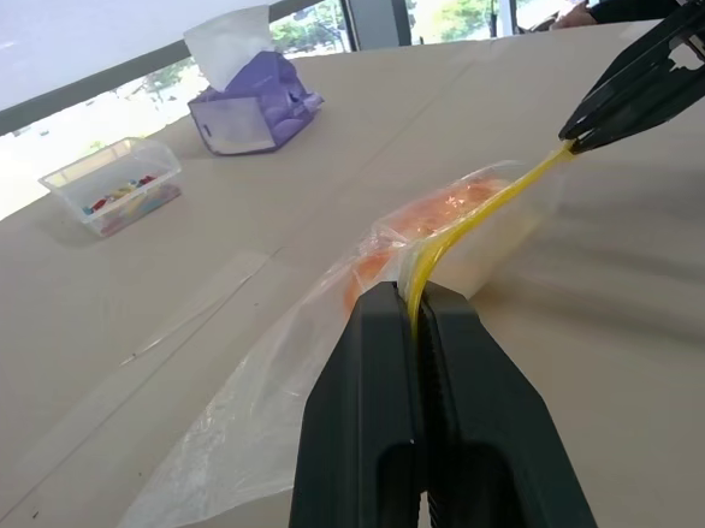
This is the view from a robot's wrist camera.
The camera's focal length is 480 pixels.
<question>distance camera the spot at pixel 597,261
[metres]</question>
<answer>0.233 metres.</answer>
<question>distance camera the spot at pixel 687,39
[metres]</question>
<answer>0.194 metres.</answer>
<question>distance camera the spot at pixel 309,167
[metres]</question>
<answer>0.423 metres.</answer>
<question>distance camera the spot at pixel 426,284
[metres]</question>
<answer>0.091 metres.</answer>
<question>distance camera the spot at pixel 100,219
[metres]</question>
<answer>0.407 metres.</answer>
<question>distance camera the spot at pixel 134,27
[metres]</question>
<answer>0.723 metres.</answer>
